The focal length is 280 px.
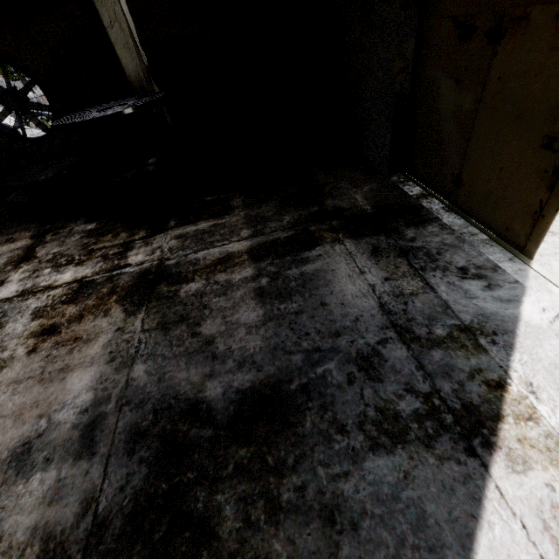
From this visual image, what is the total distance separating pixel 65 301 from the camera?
401 cm

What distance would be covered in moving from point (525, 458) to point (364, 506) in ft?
3.62

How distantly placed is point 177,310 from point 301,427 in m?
2.06

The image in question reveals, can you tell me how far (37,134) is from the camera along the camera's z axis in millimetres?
8836

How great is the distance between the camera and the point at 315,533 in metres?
1.75

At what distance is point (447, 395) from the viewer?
86.6 inches

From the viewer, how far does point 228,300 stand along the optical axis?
3438 mm

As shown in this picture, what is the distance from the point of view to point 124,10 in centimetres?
541

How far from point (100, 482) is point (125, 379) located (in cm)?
89

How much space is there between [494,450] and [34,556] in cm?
322

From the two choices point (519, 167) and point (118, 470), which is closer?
point (118, 470)

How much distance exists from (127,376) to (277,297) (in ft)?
5.86

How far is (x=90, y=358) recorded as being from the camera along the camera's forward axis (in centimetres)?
314

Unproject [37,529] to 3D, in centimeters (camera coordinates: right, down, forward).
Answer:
(-175, 181, 202)

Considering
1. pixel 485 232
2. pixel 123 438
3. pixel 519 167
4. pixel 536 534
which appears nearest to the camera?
pixel 536 534

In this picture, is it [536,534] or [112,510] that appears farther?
[112,510]

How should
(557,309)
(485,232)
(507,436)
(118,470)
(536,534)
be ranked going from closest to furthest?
(536,534)
(507,436)
(118,470)
(557,309)
(485,232)

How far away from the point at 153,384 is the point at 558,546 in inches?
120

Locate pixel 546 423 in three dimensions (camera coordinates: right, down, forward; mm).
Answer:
(1866, 1005, 1954)

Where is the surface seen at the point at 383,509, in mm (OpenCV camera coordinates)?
(662, 1460, 1772)

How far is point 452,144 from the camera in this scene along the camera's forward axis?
374cm

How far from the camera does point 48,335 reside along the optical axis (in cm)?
354

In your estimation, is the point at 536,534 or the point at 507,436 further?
the point at 507,436
